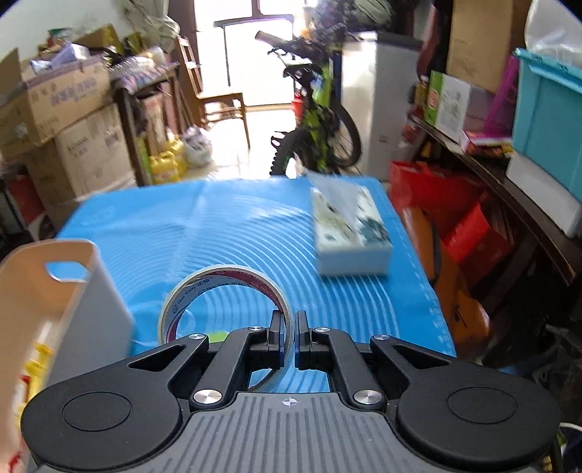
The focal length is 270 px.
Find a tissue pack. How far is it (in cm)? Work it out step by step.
Location: (358, 247)
Edges: (314, 232), (386, 230)
Apparent size = sqrt((386 - 314)^2 + (232 - 230)^2) = 72 px
Physical size: about 8.8 cm
Depth = focal length * physical size / apparent size = 270 * 8.8 / 72 = 33.0 cm
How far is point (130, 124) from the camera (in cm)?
98.3
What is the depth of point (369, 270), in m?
0.324
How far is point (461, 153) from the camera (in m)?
0.657
